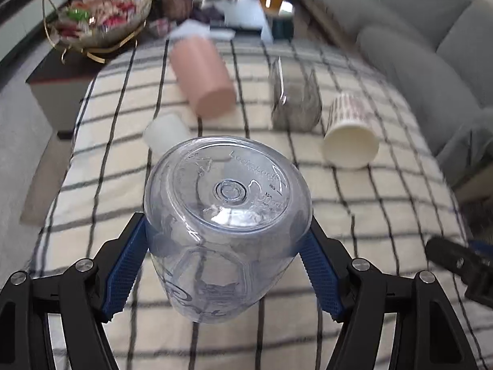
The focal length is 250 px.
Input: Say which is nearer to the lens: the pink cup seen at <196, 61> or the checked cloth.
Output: The checked cloth is closer.
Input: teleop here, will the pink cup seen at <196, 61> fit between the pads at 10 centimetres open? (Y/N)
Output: Y
